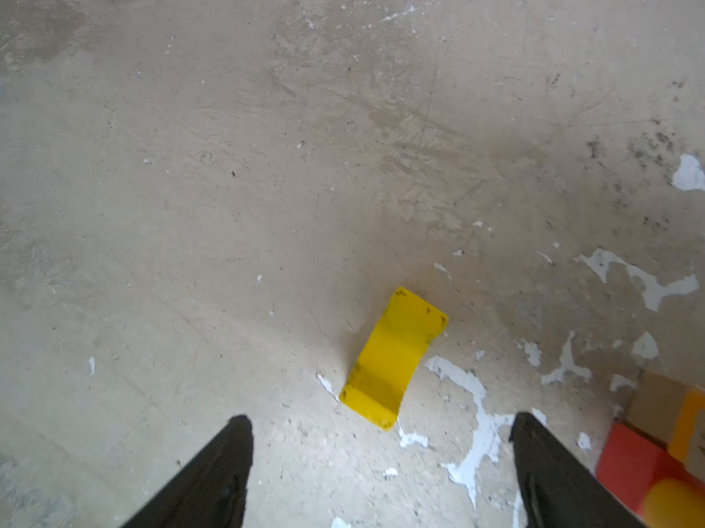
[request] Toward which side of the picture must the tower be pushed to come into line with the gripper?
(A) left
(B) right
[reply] A
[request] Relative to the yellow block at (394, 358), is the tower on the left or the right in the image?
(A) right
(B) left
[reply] A
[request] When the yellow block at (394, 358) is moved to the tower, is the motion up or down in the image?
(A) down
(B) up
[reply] A
